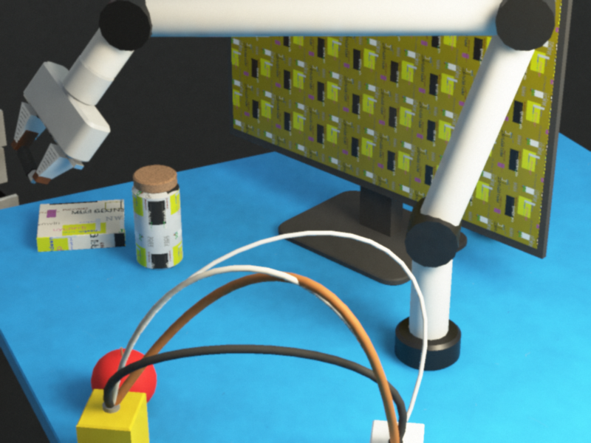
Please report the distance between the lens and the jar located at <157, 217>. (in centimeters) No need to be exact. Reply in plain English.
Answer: The depth of the jar located at <157, 217> is 165 cm.
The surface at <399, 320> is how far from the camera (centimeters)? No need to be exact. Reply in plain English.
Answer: From the viewpoint of this photo, the surface at <399, 320> is 158 cm away.
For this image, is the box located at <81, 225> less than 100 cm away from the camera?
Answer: No.
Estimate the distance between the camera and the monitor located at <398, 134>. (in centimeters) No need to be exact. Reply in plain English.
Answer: Measured from the camera, the monitor located at <398, 134> is 165 cm away.
